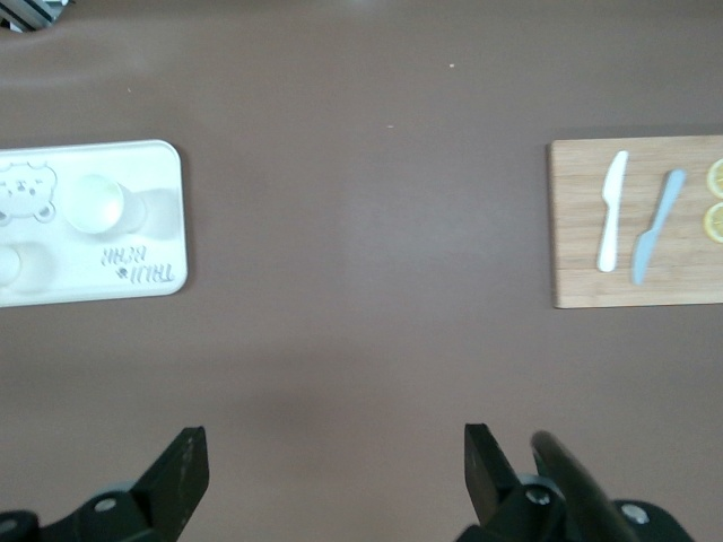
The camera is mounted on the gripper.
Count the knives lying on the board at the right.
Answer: There are two knives on the board.
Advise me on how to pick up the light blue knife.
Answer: Grip it gently across its handle and lift it straight up, keeping clear of the white knife beside it.
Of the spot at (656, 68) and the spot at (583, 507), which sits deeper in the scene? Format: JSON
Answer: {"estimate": "spot at (656, 68)"}
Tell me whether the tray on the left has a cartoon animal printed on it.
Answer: Yes, it does.
